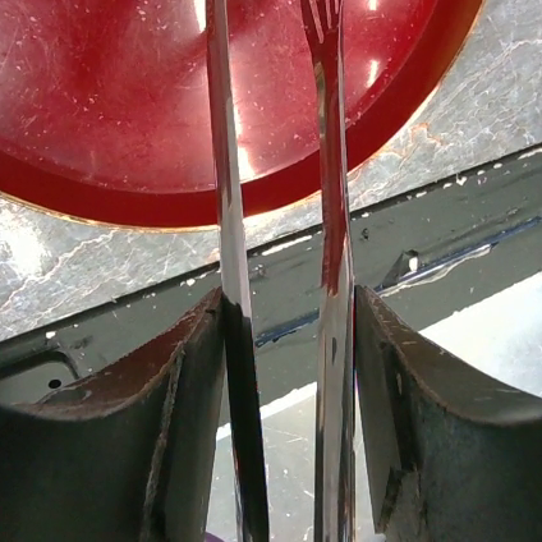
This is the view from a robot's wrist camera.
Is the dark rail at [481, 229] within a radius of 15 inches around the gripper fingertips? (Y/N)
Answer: Y
